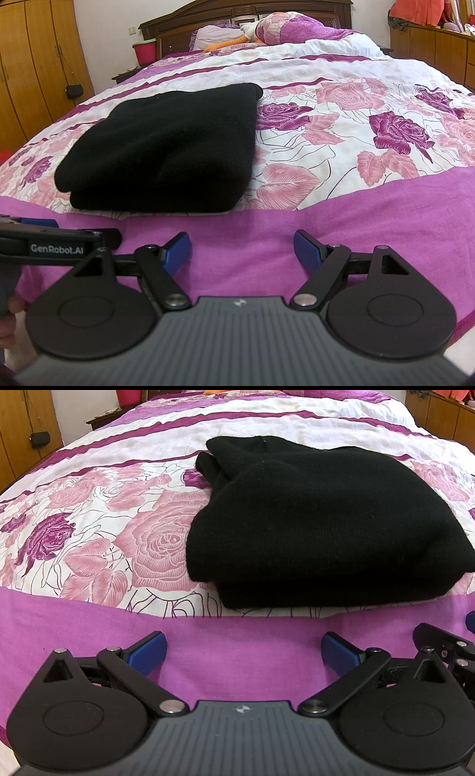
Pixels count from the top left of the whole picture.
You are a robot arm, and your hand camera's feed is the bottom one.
Please compare the floral bedspread at pixel 92,530 and the black knitted garment at pixel 309,523 and say which is nearer to the camera. black knitted garment
From the floral bedspread at pixel 92,530, how far is the black knitted garment at pixel 309,523 in inches? 8.1
Determine whether the surface at 247,638 or the surface at 92,571 is closer to the camera. surface at 247,638
Give the depth of the surface at 146,444 relative to the camera. (Unit: inches) 15.2
The surface at 131,686 and the surface at 151,464: which of them is farther from the lens? surface at 151,464
